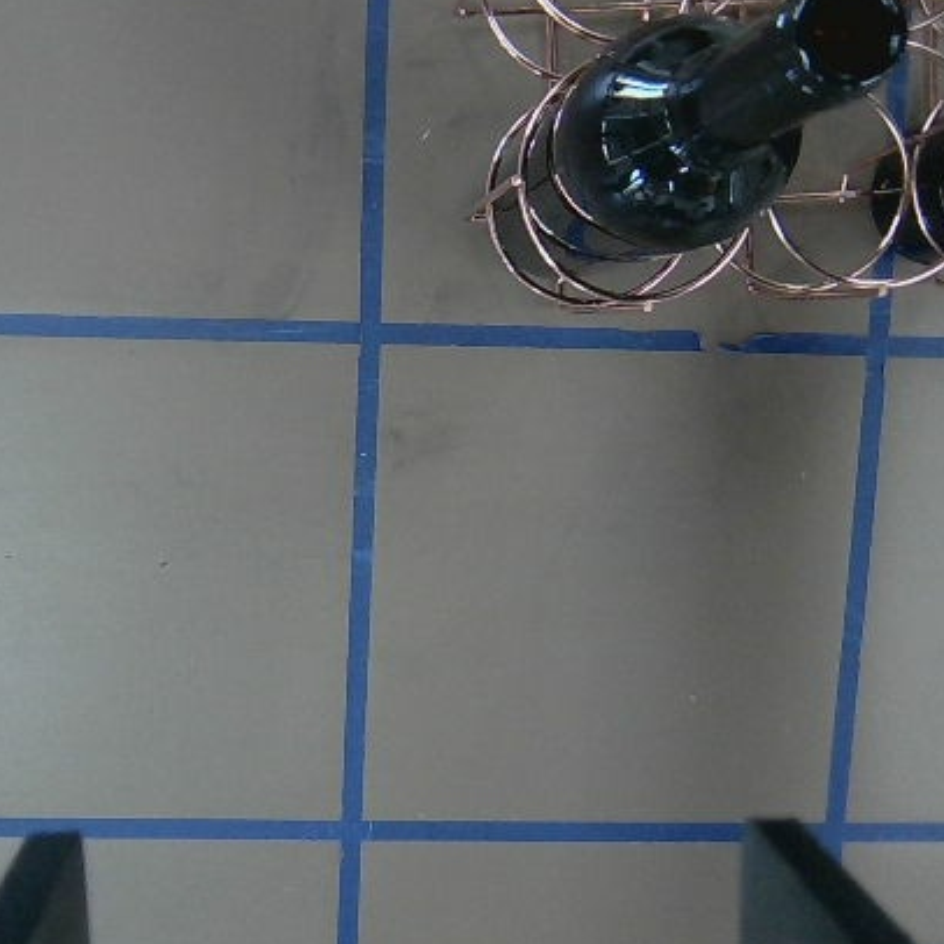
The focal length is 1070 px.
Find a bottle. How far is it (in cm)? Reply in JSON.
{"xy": [659, 156], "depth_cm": 31.6}
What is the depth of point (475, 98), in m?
0.483
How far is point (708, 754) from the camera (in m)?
0.523
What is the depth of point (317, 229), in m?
0.487
